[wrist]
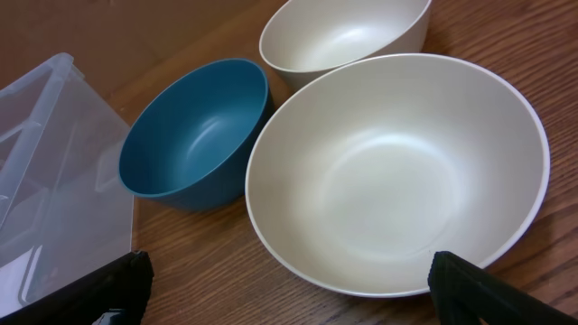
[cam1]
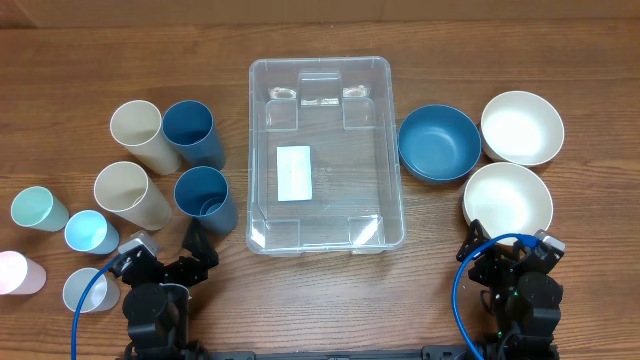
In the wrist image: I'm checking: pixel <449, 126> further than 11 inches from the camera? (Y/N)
N
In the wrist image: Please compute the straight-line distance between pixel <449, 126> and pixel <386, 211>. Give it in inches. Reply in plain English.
In the real scene, pixel <449, 126> and pixel <386, 211> are separated by 3.0 inches, point to point.
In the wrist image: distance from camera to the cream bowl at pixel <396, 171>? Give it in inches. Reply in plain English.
The photo places the cream bowl at pixel <396, 171> at a depth of 8.8 inches.
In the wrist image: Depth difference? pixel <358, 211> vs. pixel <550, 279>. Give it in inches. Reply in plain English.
Pixel <358, 211> sits deeper in the scene than pixel <550, 279>, by 2.5 inches.
